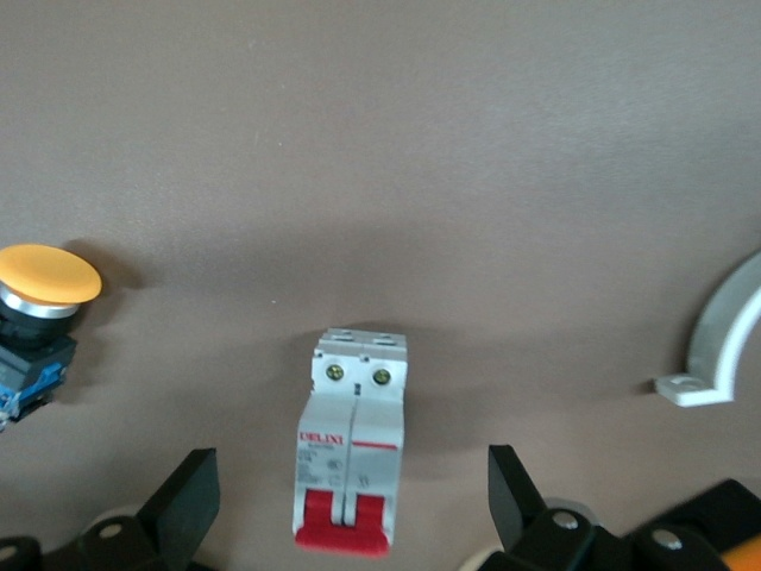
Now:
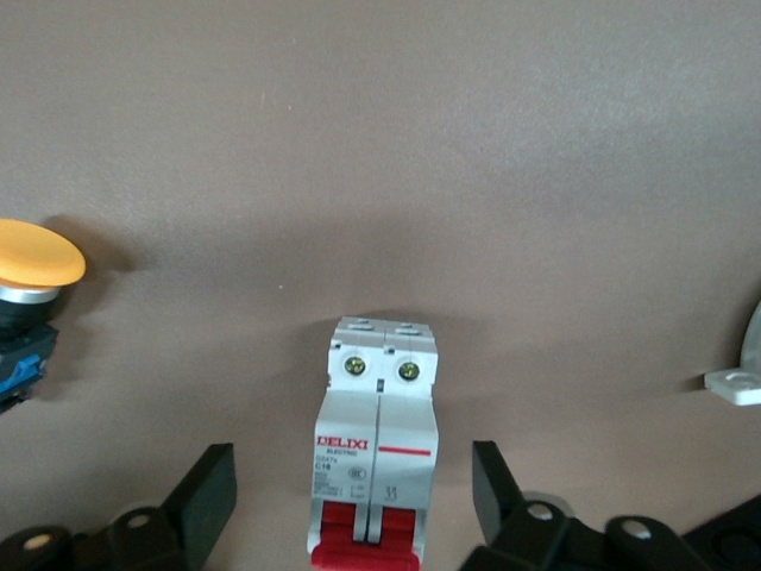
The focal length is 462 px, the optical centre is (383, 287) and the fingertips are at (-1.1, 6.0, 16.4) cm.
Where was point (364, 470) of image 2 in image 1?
[340, 462]
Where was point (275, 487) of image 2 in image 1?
[267, 475]
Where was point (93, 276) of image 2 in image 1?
[108, 293]
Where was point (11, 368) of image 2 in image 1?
[37, 374]
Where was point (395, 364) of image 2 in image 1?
[370, 371]
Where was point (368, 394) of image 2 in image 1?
[346, 396]
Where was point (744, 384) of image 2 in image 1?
[689, 388]
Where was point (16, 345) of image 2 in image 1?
[41, 354]
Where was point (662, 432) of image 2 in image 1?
[617, 431]
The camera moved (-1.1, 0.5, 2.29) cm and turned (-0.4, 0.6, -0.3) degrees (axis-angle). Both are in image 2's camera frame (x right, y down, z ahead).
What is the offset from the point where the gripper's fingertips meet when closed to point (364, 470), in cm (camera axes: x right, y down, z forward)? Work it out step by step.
In image 1: (340, 462)
Lens distortion: small
With the camera's turn undone = (340, 462) rotated by (0.4, -0.6, 0.3) degrees = (334, 458)
Shift in x = 334 − 364 = -30 px
Pixels from centre = 334 − 383 = -49 px
Depth = (focal length × move right − pixels from centre × move ahead) ÷ shift = (462 × (-1.1) − (-49) × 2.29) ÷ (-30) = (-508.2 − (-112.21)) ÷ (-30) = -395.99 ÷ (-30) = 13.2 cm
Right of the camera = (x − centre x) × depth ÷ focal length = (364 − 383) × 13.2 ÷ 462 = -0.5 cm
Down from the camera = (y − centre y) × depth ÷ focal length = (470 − 287) × 13.2 ÷ 462 = 5.2 cm
Offset = (right, down, depth) − fingertips = (-0.5, 5.2, 13.2) − (-1.1, 6.0, 16.4) = (0.6, -0.8, -3.2) cm
If I closed now, would that point be between the fingertips? maybe
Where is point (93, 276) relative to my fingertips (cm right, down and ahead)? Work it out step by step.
In image 1: (108, 293)
Lens distortion: small
With the camera's turn undone = (108, 293) rotated by (0.4, -0.6, 0.3) degrees = (101, 288)
Shift in y = 288 − 276 = 12 px
Pixels from centre = 288 − 287 = 1 px
Depth = (focal length × move down − pixels from centre × move ahead) ÷ shift = (462 × 0.5 − 1 × 2.29) ÷ 12 = (231 − 2.29) ÷ 12 = 228.71 ÷ 12 = 19.1 cm
Right of the camera = (x − centre x) × depth ÷ focal length = (93 − 383) × 19.1 ÷ 462 = -12.0 cm
Down from the camera = (y − centre y) × depth ÷ focal length = (276 − 287) × 19.1 ÷ 462 = -0.5 cm
Offset = (right, down, depth) − fingertips = (-12.0, -0.5, 19.1) − (-1.1, 6.0, 16.4) = (-10.9, -6.5, 2.7) cm
If I closed now, would that point be between the fingertips? no
